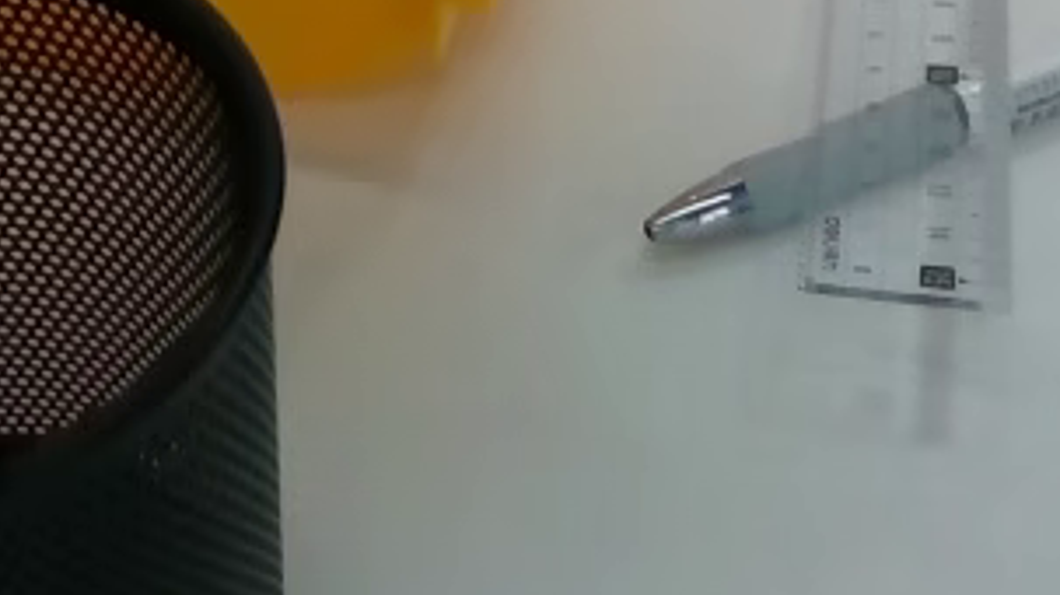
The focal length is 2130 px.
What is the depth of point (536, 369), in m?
0.33
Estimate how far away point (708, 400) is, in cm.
32.1
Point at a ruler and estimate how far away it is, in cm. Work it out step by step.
Position in the image: (911, 141)
Endpoints: (830, 31), (1005, 31)
Size in the image = 1005 - 830 = 175 px
Physical size ~ 2.8 cm
Depth = focal length * physical size / size in the image = 2130 * 2.8 / 175 = 34.1 cm
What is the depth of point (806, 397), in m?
0.32
